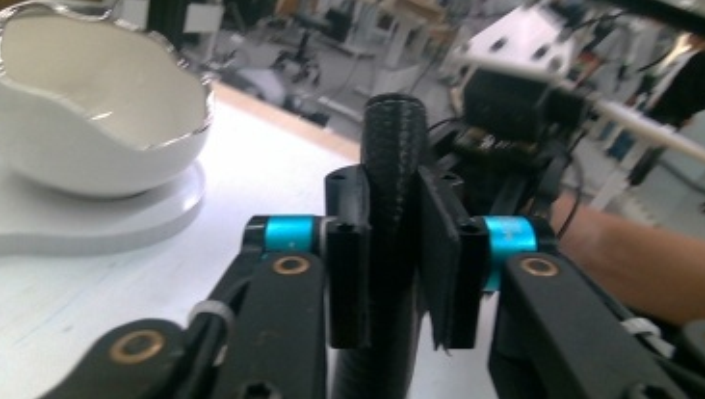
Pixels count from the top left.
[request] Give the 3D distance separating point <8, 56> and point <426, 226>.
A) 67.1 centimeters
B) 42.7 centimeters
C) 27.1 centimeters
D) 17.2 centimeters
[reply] C
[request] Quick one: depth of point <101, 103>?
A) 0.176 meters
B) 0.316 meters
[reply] B
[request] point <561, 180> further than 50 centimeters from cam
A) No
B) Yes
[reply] A
